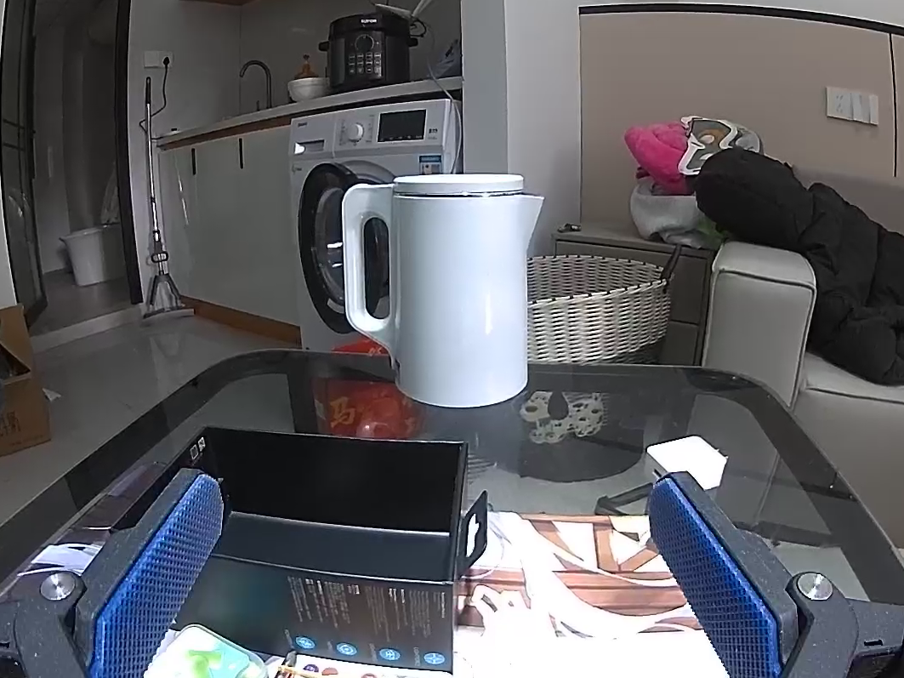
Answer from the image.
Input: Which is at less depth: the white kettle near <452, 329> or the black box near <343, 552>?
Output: The black box
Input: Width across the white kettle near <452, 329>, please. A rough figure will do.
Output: ~19 cm
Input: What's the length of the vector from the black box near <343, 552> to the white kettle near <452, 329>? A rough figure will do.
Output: ~25 cm
